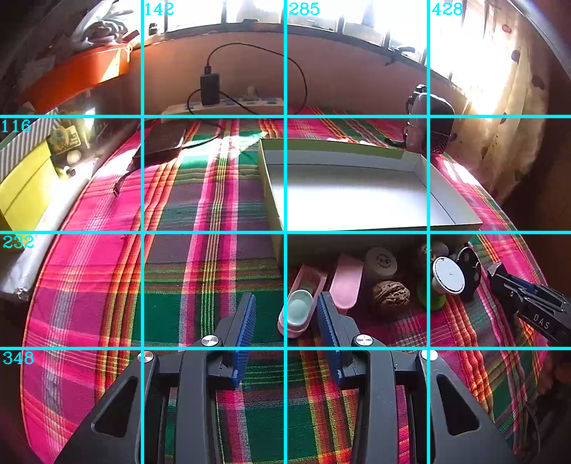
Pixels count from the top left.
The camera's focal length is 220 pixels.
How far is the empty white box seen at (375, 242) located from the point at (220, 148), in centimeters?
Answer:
Roughly 23.4 cm.
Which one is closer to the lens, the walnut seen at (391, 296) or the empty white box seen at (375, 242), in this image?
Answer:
The walnut.
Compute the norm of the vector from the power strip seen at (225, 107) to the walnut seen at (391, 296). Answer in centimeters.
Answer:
Roughly 41.1 cm.
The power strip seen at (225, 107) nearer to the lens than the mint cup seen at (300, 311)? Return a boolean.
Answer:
False
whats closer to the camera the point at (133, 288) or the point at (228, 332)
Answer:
The point at (228, 332).
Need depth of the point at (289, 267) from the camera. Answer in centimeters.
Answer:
Roughly 16.0 cm.
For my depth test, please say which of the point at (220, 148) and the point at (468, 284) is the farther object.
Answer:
The point at (220, 148).
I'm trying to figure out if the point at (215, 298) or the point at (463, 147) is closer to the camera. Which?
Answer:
The point at (215, 298).
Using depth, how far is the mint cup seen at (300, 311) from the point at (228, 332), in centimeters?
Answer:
Roughly 4.6 cm.
